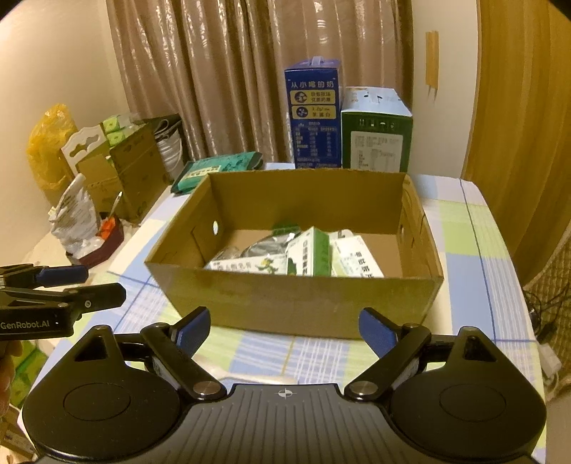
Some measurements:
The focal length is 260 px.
the spot at (129, 157) depth (meters) = 1.046
the spot at (164, 366) depth (meters) = 0.065
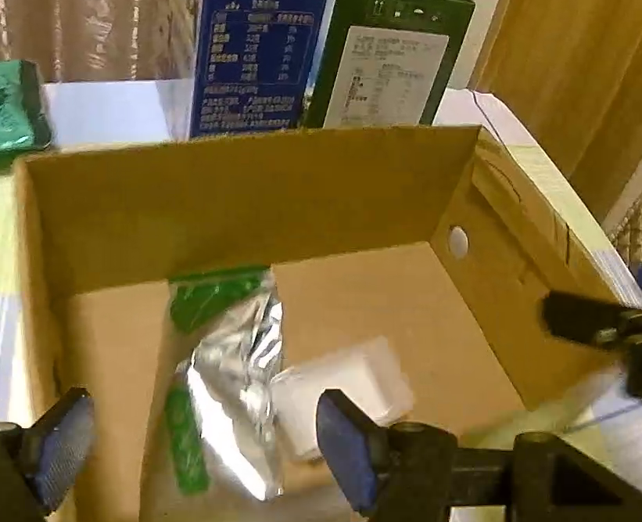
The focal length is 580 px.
the spot at (346, 301) depth (meters) = 0.443
the spot at (616, 41) depth (meters) = 0.752
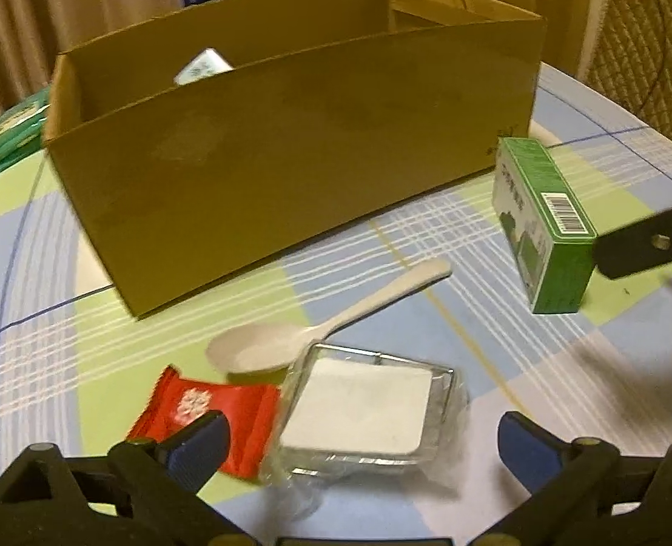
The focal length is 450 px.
the spot at (580, 212) depth (meters) = 0.220
the spot at (142, 463) depth (meters) = 0.084
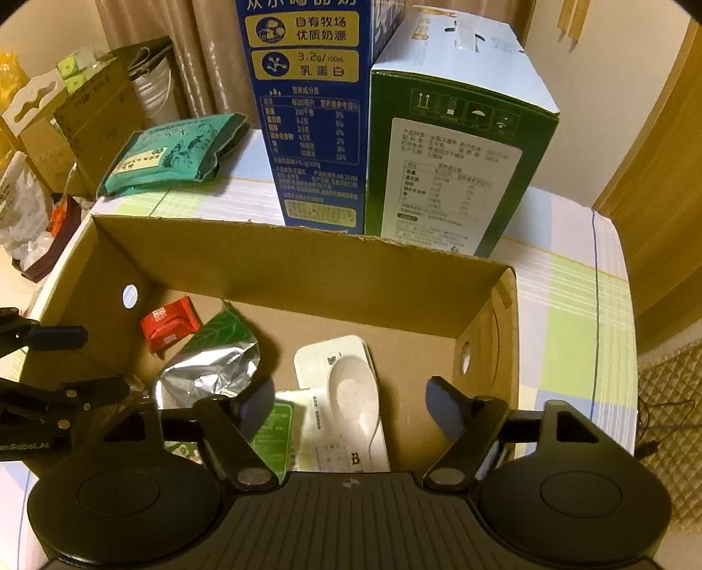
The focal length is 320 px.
the spot at (481, 518) depth (meters) = 0.045
the spot at (477, 165) depth (meters) = 0.221
